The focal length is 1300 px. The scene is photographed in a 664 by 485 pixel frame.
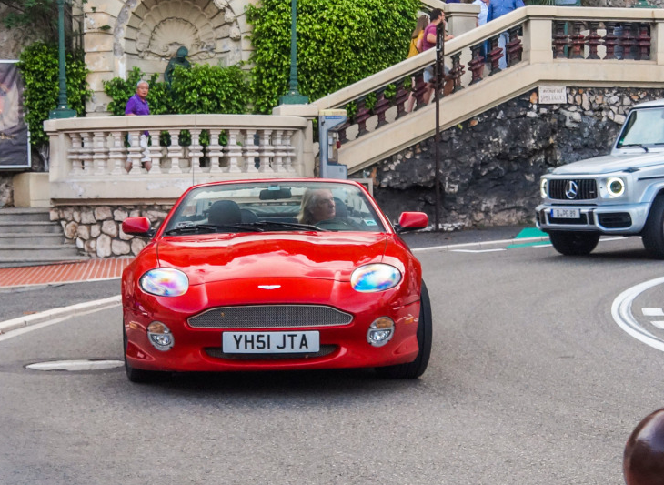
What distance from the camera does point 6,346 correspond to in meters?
10.9

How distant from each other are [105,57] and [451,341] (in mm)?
16353

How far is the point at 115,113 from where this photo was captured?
80.2 ft

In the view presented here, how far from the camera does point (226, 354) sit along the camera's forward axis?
306 inches

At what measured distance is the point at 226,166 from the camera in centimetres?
1968

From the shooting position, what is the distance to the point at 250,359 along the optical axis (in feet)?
25.5

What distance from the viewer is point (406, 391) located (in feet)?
26.5

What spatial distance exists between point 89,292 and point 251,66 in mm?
11086

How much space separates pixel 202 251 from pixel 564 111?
48.2 feet

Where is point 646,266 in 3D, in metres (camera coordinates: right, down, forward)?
(3.74, 0.28, 15.39)

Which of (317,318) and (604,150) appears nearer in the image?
(317,318)

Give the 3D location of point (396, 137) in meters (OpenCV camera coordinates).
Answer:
(1.05, -1.71, 21.17)

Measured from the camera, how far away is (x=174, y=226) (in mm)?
9085

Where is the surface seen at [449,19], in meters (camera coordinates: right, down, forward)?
(2.43, -4.59, 26.47)

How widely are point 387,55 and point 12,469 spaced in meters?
19.7

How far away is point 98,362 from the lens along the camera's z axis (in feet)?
31.7

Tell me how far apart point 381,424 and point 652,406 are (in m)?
1.58

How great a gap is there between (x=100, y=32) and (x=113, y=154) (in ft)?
19.9

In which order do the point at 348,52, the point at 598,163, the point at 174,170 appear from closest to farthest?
the point at 598,163, the point at 174,170, the point at 348,52

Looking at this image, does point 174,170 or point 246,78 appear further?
point 246,78

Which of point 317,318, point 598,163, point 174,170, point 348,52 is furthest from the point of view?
point 348,52

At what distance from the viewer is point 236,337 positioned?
25.3 ft

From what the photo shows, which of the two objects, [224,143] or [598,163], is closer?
[598,163]
